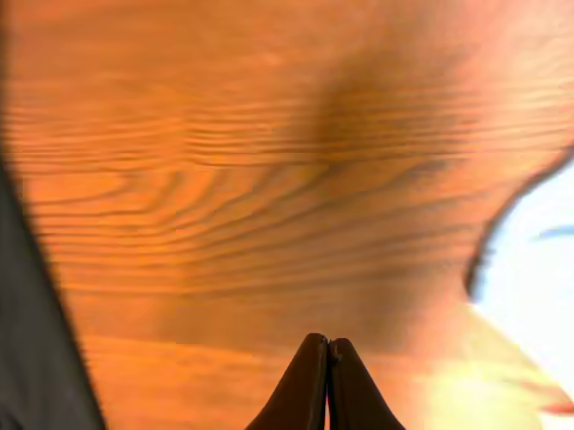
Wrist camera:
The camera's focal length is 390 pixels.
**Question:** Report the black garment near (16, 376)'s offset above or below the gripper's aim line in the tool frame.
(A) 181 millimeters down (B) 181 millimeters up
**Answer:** (A)

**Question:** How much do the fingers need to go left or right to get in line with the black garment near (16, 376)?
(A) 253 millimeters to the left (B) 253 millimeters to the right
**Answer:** (A)

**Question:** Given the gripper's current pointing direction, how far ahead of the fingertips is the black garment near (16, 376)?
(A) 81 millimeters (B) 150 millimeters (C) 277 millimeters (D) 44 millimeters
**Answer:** (B)

